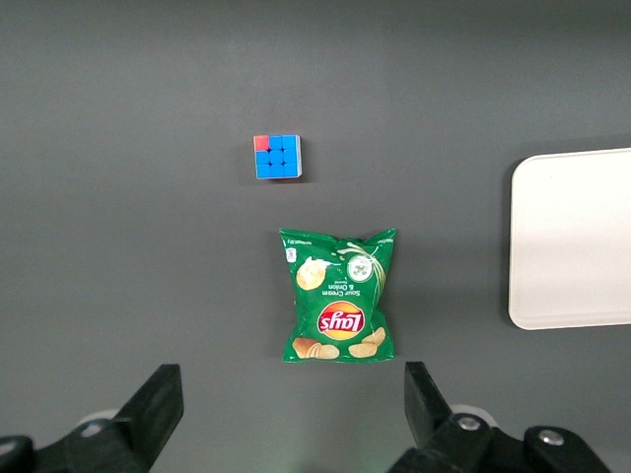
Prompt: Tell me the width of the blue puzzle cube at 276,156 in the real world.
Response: About 5.9 cm.

